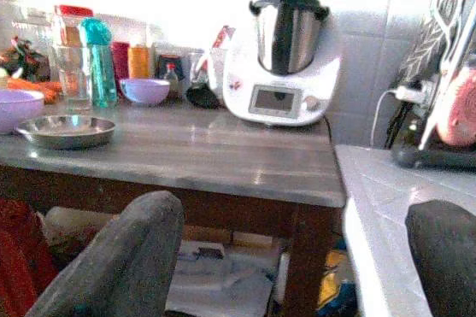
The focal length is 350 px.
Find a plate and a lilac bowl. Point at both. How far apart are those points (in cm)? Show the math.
Plate: pixel (63, 127), depth: about 64.7 cm
Lilac bowl: pixel (149, 91), depth: about 95.7 cm
Offset in the image plane: about 17.4 cm
Depth offset = 95.7 - 64.7 = 31.0 cm
Distance = sqrt(offset in the image plane^2 + depth offset^2) = sqrt(17.4^2 + 31.0^2) = 35.5 cm
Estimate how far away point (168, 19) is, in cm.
108.9
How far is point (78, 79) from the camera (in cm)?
80.6
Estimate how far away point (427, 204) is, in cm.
9.7
